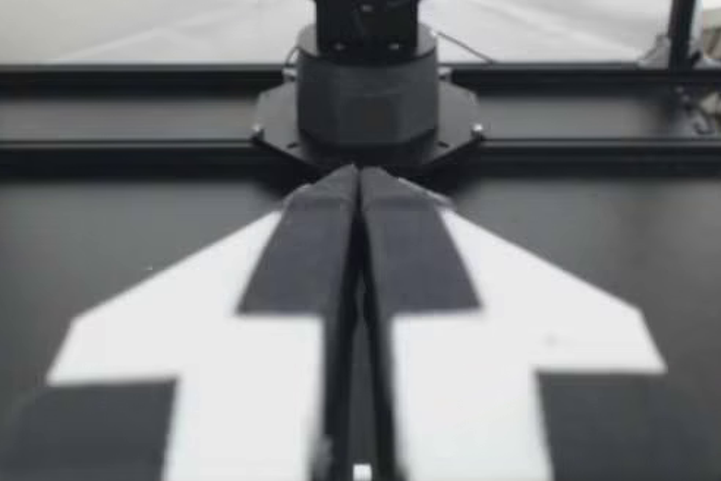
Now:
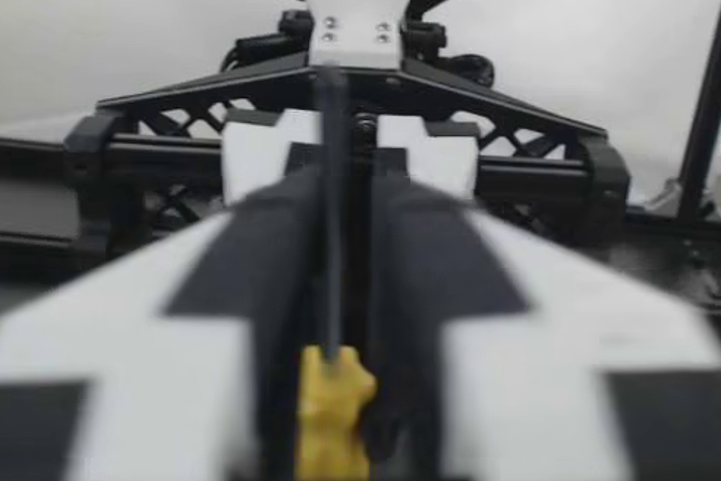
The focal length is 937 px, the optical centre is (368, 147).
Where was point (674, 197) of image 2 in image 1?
[664, 50]
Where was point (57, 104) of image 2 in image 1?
[115, 29]
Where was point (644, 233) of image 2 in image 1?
[640, 85]
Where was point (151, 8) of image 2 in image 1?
out of view
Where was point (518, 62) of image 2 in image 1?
out of view
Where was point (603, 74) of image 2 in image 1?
out of view
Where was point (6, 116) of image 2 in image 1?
[73, 45]
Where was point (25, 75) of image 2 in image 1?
[85, 7]
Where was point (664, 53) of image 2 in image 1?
out of view
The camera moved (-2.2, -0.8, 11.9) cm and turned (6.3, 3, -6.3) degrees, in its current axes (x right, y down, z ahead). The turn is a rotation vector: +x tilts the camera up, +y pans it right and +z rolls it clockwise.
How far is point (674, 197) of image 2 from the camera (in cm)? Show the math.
In image 1: (664, 50)
Lens distortion: small
Without the rotation = (664, 50) rotated by (-6.3, -3, 6.3) degrees = (613, 184)
Parallax in x = 613 − 674 = -61 px
Pixels from centre = 613 − 368 = 245 px
Depth = (focal length × move right − pixels from centre × move ahead) ÷ parallax = (937 × (-2.2) − 245 × 11.9) ÷ (-61) = (-2061.4 − 2915.5) ÷ (-61) = -4976.9 ÷ (-61) = 81.6 cm
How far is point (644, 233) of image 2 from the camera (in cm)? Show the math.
In image 1: (640, 85)
Lens distortion: small
Without the rotation = (640, 85) rotated by (-6.3, -3, 6.3) degrees = (587, 215)
Parallax in x = 587 − 644 = -57 px
Pixels from centre = 587 − 368 = 219 px
Depth = (focal length × move right − pixels from centre × move ahead) ÷ parallax = (937 × (-2.2) − 219 × 11.9) ÷ (-57) = (-2061.4 − 2606.1) ÷ (-57) = -4667.5 ÷ (-57) = 81.9 cm
